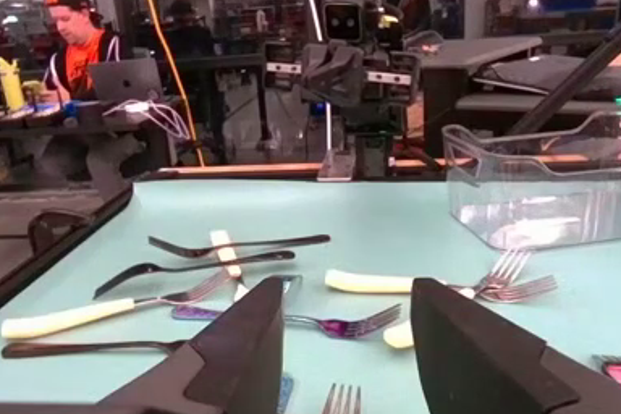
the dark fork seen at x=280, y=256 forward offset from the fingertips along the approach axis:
40.0 cm.
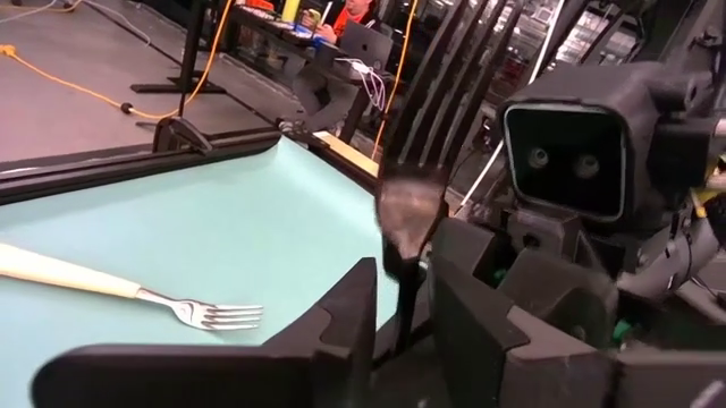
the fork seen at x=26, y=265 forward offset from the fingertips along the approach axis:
12.4 cm.
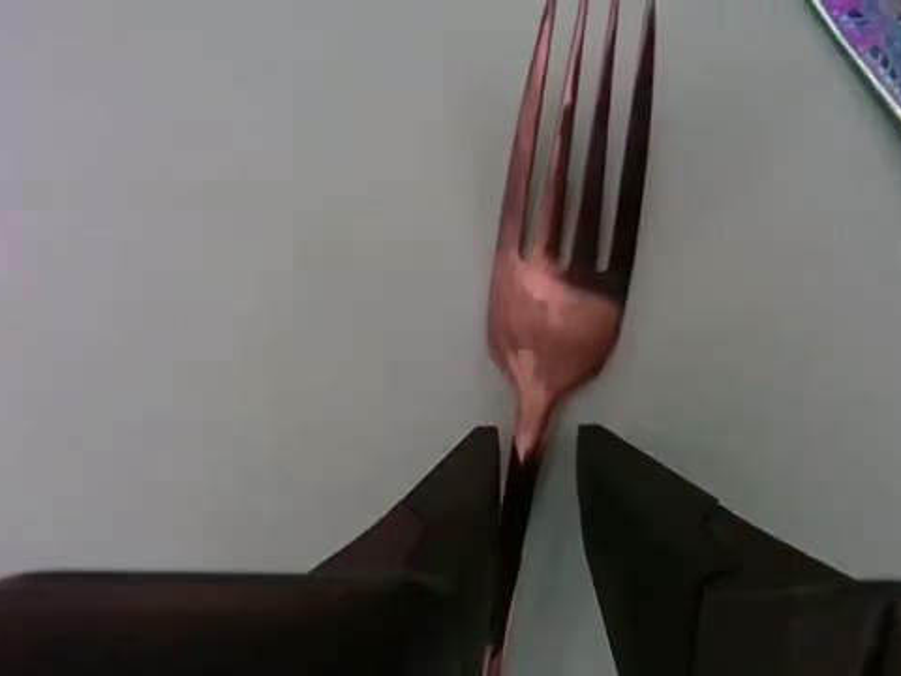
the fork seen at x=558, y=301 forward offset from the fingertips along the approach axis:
0.7 cm.
